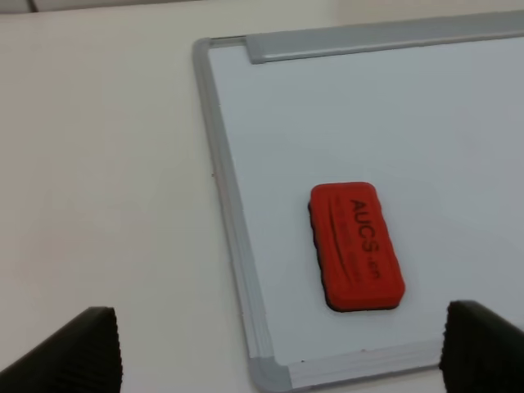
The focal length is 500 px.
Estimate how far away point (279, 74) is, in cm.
54.8
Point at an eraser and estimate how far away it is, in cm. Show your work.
Position in the image: (356, 245)
Endpoints: (317, 254), (391, 239)
Span in the image = √((391 - 317)² + (254 - 239)²) = 76 px
Physical span ≈ 6.0 cm
Depth = focal length × physical span / span in the image = 500 × 6.0 / 76 = 39.5 cm
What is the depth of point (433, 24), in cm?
60.5
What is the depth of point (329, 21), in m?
0.616
